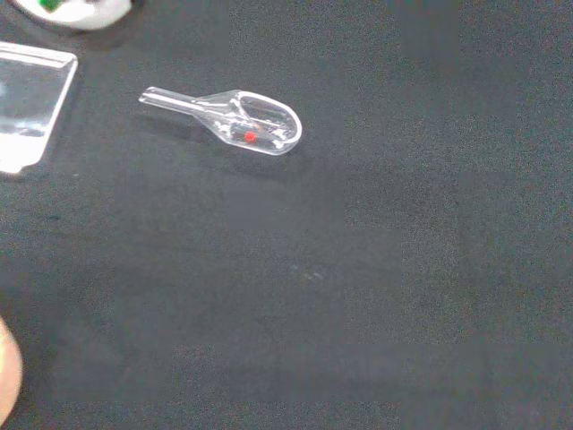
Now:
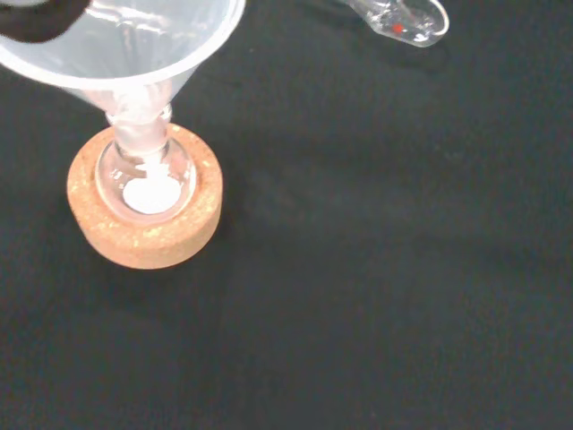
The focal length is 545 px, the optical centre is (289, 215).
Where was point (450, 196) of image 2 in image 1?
[310, 325]
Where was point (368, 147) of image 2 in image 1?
[213, 275]
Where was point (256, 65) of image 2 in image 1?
[81, 191]
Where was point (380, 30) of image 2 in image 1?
[229, 139]
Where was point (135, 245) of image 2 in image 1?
out of view
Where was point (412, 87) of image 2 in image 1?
[266, 200]
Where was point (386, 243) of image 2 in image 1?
[232, 396]
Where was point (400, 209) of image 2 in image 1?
[251, 348]
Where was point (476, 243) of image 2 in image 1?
[341, 381]
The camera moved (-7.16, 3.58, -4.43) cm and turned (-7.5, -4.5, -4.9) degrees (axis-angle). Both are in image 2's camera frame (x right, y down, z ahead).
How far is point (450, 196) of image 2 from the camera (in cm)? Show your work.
Match in image 1: (310, 325)
Lens distortion: small
Corrected for the turn = (310, 325) rotated by (7.5, 4.5, 4.9) degrees = (346, 256)
Shift in x = 346 - 450 = -104 px
Pixels from centre = 346 - 289 = 57 px
Depth = (focal length × move right - pixels from centre × move ahead) / shift = (545 × (-7.16) - 57 × (-4.43)) / (-104) = (-3902.2 - (-252.51)) / (-104) = -3649.69 / (-104) = 35.1 cm
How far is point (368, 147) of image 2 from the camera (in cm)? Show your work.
Match in image 1: (213, 275)
Lens distortion: small
Corrected for the turn = (213, 275) rotated by (7.5, 4.5, 4.9) degrees = (255, 198)
Shift in x = 255 - 368 = -113 px
Pixels from centre = 255 - 289 = -34 px
Depth = (focal length × move right - pixels from centre × move ahead) / shift = (545 × (-7.16) - (-34) × (-4.43)) / (-113) = (-3902.2 - 150.62) / (-113) = -4052.82 / (-113) = 35.9 cm
